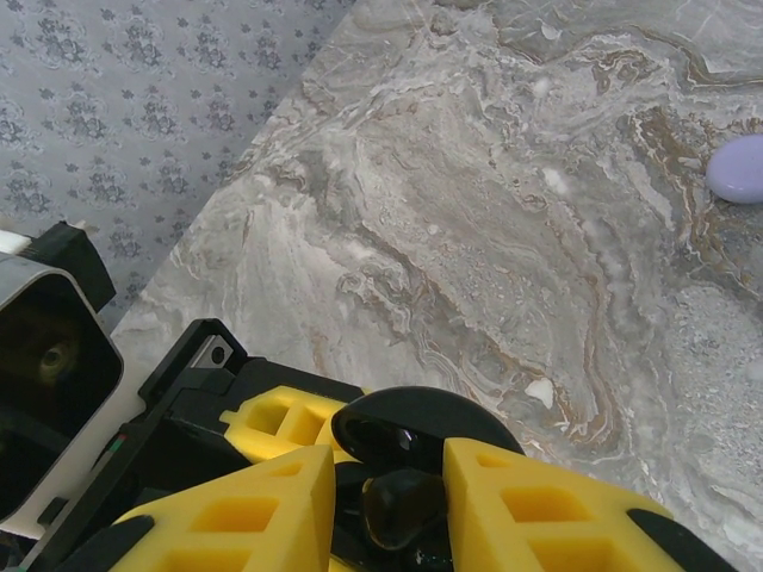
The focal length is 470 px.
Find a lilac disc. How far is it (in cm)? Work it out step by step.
Location: (742, 171)
Edges: (734, 138), (734, 203)
Span in pixels = 203 − 138 = 65 px
Actual span ≈ 4.6 cm
Distance from the camera = focal length × actual span / span in pixels = 470 × 4.6 / 65 = 33.3 cm
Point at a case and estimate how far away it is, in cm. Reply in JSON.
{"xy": [417, 435], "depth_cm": 9.9}
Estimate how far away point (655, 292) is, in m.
0.321
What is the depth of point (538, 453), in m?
0.318
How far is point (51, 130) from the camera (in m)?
0.548
